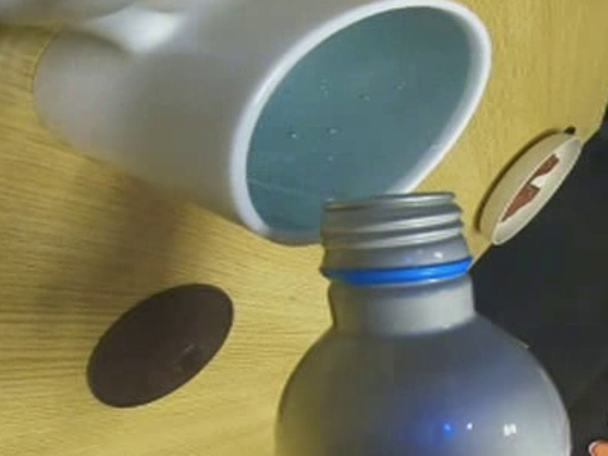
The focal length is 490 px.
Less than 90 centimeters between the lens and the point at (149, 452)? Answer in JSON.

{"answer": true}

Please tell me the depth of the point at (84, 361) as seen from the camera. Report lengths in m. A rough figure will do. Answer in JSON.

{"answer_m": 0.25}

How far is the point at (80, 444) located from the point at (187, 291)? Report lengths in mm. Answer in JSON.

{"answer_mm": 142}

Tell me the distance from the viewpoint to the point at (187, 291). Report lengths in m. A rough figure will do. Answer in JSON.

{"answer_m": 0.30}

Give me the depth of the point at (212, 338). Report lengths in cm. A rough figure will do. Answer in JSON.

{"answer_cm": 35}

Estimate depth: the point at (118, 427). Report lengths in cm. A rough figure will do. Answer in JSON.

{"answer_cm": 31}

